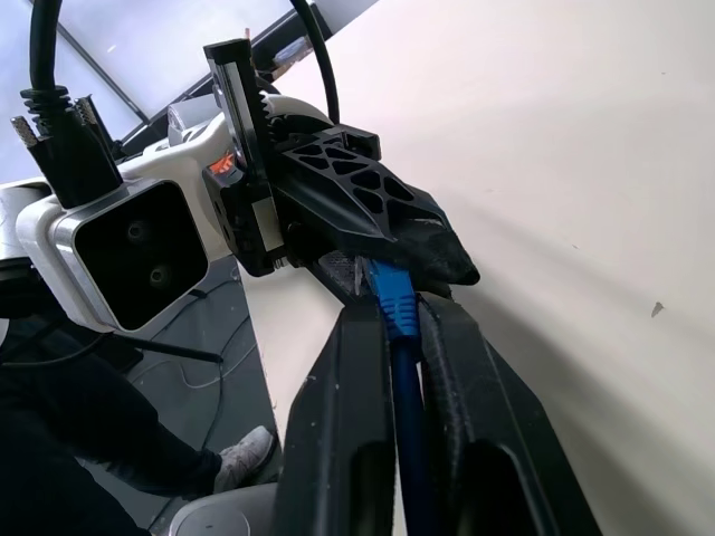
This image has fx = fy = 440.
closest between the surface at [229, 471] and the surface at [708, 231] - the surface at [708, 231]
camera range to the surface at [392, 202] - 110 millimeters
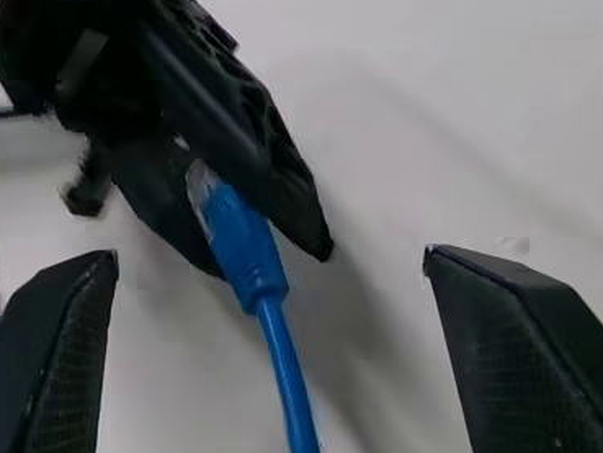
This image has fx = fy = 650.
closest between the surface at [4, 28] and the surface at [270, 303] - the surface at [270, 303]
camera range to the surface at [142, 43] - 152 millimeters
